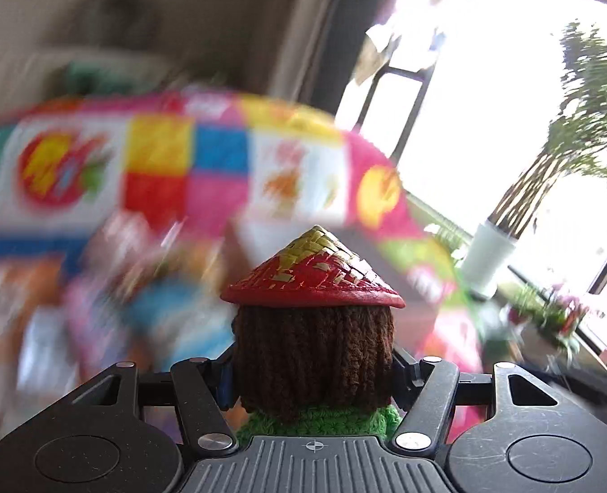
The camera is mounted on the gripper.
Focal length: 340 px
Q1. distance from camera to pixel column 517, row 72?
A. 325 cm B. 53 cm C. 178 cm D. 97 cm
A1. C

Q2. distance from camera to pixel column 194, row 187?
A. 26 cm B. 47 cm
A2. B

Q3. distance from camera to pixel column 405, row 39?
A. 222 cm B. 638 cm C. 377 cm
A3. A

